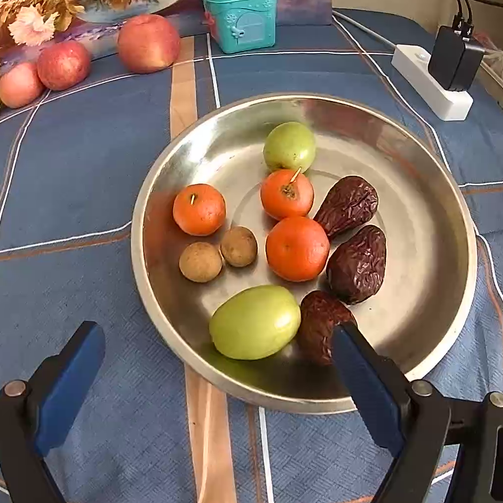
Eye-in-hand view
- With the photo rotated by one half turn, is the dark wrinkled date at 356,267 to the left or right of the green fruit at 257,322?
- left
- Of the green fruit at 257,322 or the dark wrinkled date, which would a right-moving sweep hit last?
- the dark wrinkled date
